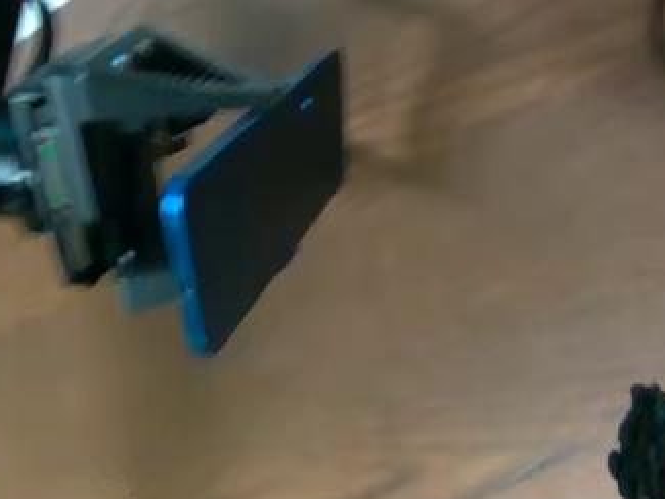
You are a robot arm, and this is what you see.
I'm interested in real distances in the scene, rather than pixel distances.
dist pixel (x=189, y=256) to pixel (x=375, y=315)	203 millimetres.
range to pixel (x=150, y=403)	509 millimetres.
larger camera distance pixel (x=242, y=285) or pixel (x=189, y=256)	Pixel (x=242, y=285).
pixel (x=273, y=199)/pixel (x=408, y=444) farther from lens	Pixel (x=408, y=444).
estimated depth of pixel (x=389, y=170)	422 millimetres.
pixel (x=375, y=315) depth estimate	409 millimetres.
